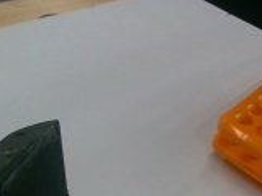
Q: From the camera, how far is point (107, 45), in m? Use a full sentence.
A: Point (107, 45) has a depth from the camera of 0.471 metres.
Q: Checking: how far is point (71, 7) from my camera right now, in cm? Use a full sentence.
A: The range from the camera to point (71, 7) is 58.3 centimetres.
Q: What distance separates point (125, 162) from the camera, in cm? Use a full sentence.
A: Relative to the camera, point (125, 162) sits at a depth of 30.8 centimetres.
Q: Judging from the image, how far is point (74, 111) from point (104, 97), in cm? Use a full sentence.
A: The direct distance between point (74, 111) and point (104, 97) works out to 3.9 centimetres.
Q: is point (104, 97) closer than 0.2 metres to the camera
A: No.
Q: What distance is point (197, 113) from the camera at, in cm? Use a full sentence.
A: From where the picture was taken, point (197, 113) is about 37.5 centimetres away.
